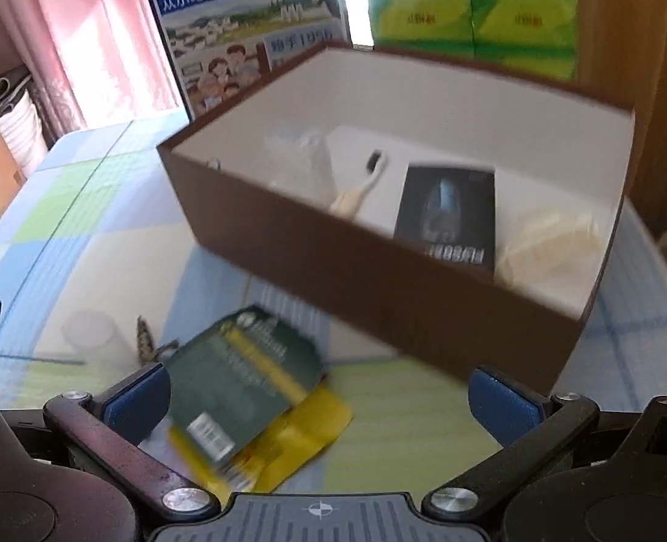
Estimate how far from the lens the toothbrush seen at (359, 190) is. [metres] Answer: 0.454 metres
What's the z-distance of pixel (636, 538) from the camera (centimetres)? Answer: 4.2 centimetres
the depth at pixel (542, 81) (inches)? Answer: 14.0 inches
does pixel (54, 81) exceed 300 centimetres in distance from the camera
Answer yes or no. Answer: no
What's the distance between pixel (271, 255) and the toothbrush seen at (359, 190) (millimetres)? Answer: 144 millimetres
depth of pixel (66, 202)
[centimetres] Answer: 53.9 centimetres
